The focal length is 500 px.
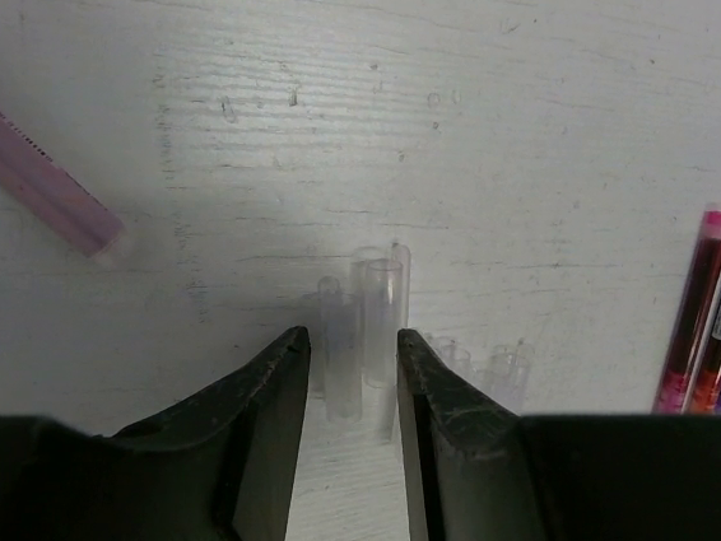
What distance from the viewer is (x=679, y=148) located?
193mm

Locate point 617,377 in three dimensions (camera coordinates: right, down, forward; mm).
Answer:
(115, 48, 220)

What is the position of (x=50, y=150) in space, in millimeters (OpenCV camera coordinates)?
(-70, -27, 113)

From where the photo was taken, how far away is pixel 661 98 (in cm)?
18.2

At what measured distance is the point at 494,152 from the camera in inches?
6.30

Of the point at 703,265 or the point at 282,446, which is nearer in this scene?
the point at 282,446

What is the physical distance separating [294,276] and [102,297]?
5.0cm

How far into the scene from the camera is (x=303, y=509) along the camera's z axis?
17.2 cm

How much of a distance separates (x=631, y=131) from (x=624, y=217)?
0.032 meters

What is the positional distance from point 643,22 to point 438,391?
154 mm

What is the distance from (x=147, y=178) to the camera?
12.3 cm

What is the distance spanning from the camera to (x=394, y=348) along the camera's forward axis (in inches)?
6.56

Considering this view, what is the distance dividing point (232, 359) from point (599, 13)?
158 millimetres

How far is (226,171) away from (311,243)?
0.031m

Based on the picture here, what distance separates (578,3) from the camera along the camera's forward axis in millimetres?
156

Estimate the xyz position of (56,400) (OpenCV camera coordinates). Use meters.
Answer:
(-0.079, 0.034, 0.129)

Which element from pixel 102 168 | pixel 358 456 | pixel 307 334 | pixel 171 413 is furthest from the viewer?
pixel 358 456

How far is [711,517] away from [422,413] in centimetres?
6.0

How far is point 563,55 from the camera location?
159mm

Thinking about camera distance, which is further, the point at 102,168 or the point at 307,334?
the point at 307,334

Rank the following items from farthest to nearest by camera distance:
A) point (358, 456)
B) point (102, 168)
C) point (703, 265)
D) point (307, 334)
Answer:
point (703, 265) > point (358, 456) > point (307, 334) > point (102, 168)

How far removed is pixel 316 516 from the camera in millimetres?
175

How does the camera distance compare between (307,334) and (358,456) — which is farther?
(358,456)
